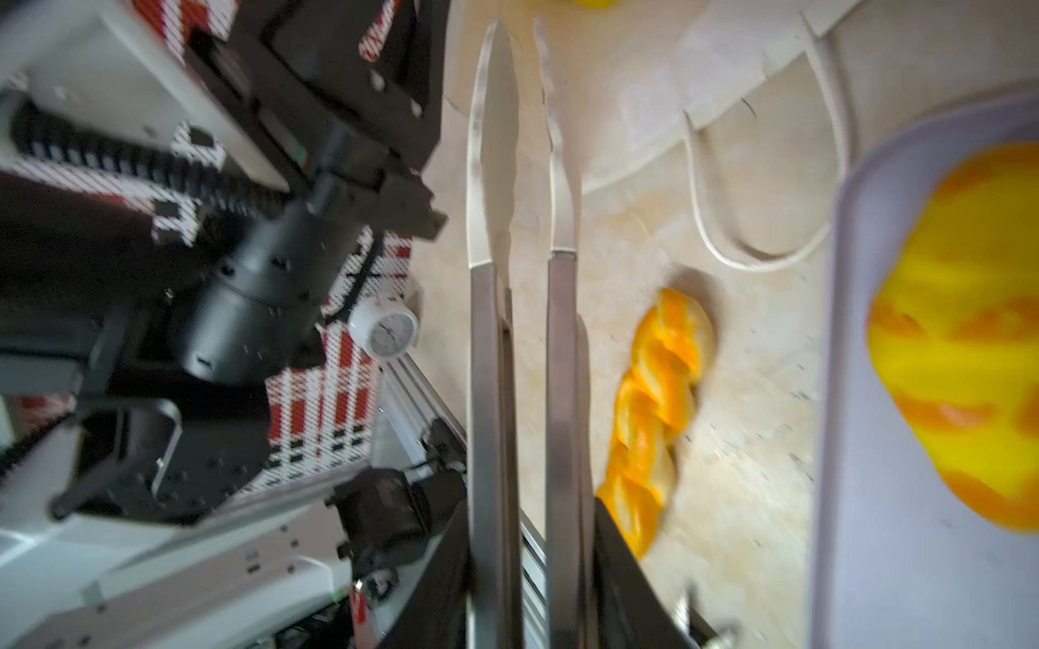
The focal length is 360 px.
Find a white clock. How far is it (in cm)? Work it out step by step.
Position in the image: (384, 323)
Edge pixels: (360, 345), (405, 306)
Apparent span = √((405 − 360)² + (345 − 306)²) = 60 px
True span ≈ 7.8 cm
Depth = focal length × true span ÷ apparent span = 360 × 7.8 ÷ 60 = 46.8 cm
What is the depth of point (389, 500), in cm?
35.8
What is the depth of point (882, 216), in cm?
16.7
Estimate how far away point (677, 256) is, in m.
0.244
